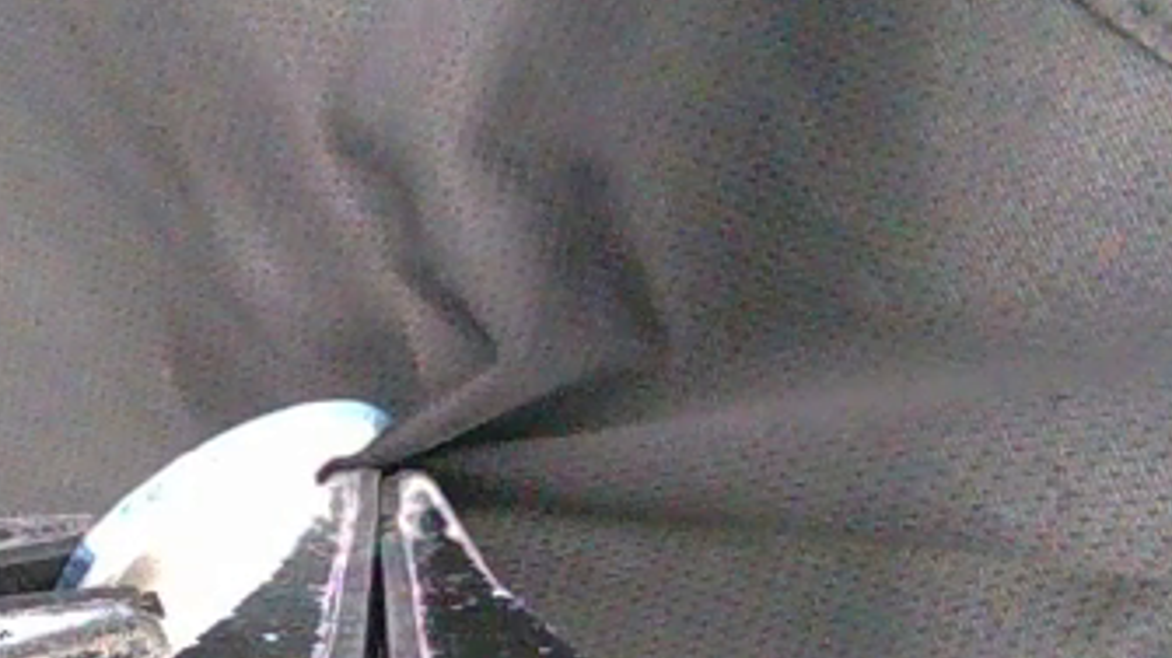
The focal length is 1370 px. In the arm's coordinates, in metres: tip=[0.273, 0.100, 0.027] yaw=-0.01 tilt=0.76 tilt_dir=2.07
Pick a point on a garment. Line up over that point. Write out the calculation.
Garment: at (802, 22)
Spot straight below the gripper: (398, 486)
Error right in the picture ~ 0.041 m
Error up in the picture ~ 0.050 m
Picture right, in the arm's axes = (cos(yaw), sin(yaw)) = (cos(-0.01), sin(-0.01)) = (1.000, -0.010)
Picture up, in the arm's axes = (-sin(yaw), cos(yaw)) = (0.010, 1.000)
Move = error right * picture right + error up * picture up = 0.041 * (1.000, -0.010) + 0.050 * (0.010, 1.000) = (0.042, 0.050) m
Goal = tip + move = (0.273, 0.100) + (0.042, 0.050) = (0.315, 0.150) m
Distance to move = sqrt(0.042**2 + 0.050**2) = 0.065 m
Lined up to begin with (within 0.02 m)? 0.065 >= 0.02, so no
